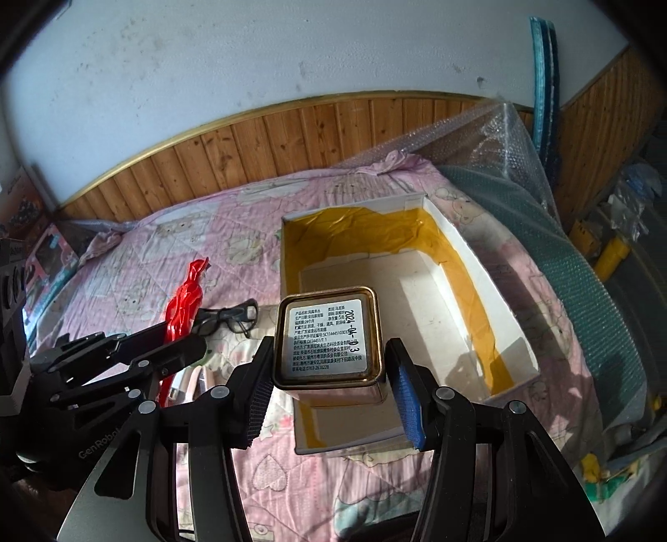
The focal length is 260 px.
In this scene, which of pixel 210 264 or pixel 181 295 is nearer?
pixel 181 295

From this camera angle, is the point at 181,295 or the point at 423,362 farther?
the point at 423,362

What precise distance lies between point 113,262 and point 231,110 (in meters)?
0.573

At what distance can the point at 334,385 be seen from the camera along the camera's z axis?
91 mm

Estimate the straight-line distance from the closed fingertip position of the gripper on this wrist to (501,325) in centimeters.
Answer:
20.2

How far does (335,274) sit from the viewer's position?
16.87 inches

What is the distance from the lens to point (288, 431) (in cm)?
27.3

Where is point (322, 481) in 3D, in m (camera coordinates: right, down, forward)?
(-0.008, 0.234, 0.226)

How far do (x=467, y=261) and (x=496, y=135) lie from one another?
57.9 cm

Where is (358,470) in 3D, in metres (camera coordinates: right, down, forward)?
(0.033, 0.220, 0.230)

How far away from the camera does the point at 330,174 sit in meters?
0.674

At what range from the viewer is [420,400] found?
0.235ft

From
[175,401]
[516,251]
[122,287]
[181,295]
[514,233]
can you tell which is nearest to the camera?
[181,295]

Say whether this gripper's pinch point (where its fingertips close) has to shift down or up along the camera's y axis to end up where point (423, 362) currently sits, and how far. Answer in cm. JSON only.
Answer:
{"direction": "down", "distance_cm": 7.6}

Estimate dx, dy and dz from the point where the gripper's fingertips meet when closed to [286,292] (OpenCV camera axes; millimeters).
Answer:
(-51, -18, 166)

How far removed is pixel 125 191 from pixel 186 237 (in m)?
0.349

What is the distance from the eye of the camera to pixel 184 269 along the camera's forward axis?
50.5 cm

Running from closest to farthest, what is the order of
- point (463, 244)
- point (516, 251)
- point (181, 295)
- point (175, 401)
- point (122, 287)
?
point (181, 295)
point (463, 244)
point (175, 401)
point (516, 251)
point (122, 287)

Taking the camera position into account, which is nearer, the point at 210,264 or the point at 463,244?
the point at 463,244

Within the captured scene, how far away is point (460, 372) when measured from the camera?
0.950 ft

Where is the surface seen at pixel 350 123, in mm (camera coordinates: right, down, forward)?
(54, -400, 584)

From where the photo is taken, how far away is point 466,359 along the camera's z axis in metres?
0.299

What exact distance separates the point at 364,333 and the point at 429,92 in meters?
0.706

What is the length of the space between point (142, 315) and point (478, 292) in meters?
0.593

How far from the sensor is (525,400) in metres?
0.238

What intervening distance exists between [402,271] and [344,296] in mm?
325

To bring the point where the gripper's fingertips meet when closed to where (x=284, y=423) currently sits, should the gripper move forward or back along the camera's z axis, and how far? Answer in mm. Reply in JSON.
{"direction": "forward", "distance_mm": 151}
